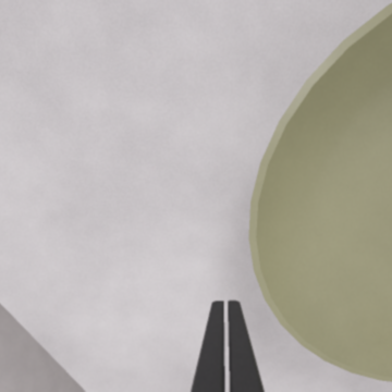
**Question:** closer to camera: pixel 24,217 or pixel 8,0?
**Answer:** pixel 8,0

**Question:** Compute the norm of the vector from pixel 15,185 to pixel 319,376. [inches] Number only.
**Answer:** 8

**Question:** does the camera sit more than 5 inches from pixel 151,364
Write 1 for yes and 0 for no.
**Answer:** 1

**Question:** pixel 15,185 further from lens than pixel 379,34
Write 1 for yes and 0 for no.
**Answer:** 1

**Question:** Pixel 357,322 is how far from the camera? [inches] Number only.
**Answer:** 8

